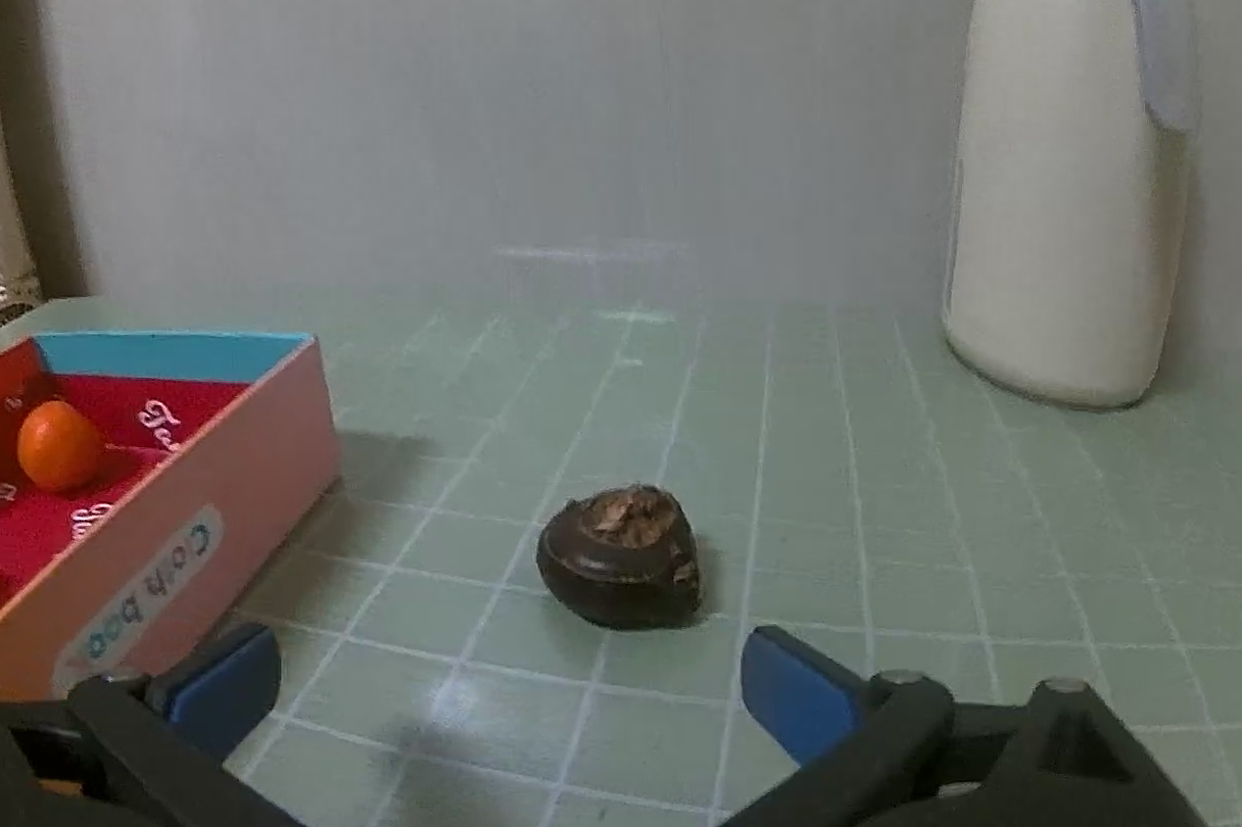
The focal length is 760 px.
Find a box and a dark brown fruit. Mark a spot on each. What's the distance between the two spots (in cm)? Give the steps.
Box: pixel (218, 430), depth: about 20.8 cm
Dark brown fruit: pixel (621, 550), depth: about 19.8 cm
Offset in the image plane: about 11.8 cm
Depth offset = 20.8 - 19.8 = 1.0 cm
Distance = sqrt(offset in the image plane^2 + depth offset^2) = sqrt(11.8^2 + 1.0^2) = 11.8 cm
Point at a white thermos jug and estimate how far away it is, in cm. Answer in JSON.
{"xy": [1081, 98], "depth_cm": 22.3}
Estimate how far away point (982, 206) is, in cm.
29.0
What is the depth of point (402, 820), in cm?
15.5
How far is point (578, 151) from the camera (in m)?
0.448
